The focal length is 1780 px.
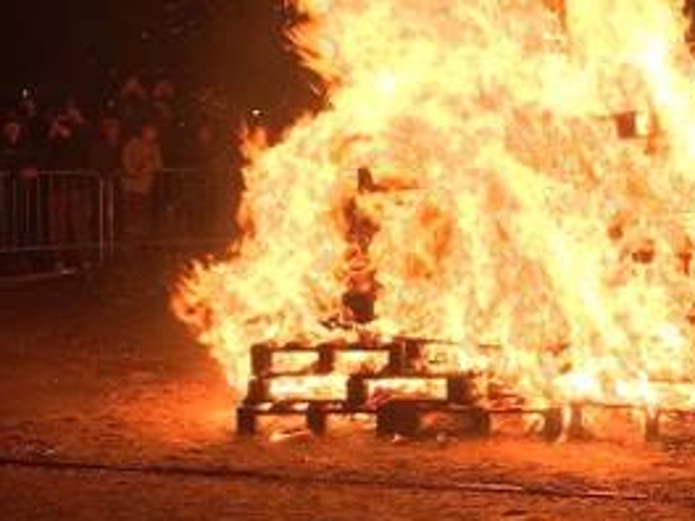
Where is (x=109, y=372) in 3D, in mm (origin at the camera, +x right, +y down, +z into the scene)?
(-1479, 693, 11425)

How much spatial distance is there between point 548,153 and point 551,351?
1140 millimetres

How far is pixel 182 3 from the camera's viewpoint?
27750mm

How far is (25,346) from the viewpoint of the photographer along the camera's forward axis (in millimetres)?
12727

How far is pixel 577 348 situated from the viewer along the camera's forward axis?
9413 millimetres

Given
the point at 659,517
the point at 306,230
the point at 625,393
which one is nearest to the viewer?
the point at 659,517

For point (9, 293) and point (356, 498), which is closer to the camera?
point (356, 498)

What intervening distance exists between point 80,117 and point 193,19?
8.62m

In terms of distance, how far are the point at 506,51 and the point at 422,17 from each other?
1.83ft

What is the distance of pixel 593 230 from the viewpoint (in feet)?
31.9

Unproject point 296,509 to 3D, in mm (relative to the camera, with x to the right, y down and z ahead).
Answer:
(-210, 1043, 7644)

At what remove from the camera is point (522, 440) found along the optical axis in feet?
29.3

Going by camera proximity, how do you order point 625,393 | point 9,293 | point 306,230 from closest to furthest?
point 625,393, point 306,230, point 9,293

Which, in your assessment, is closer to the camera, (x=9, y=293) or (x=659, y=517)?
(x=659, y=517)

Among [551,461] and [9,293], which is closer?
[551,461]

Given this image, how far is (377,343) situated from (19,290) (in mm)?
7320

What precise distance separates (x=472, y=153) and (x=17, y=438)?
283 centimetres

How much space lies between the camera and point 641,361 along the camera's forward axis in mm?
9299

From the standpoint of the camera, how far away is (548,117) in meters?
9.85

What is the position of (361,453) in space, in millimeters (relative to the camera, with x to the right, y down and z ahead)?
(74, 932, 8722)

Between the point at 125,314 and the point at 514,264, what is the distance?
535 cm

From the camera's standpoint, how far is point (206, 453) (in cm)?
883

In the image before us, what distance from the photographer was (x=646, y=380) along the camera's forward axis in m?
8.94
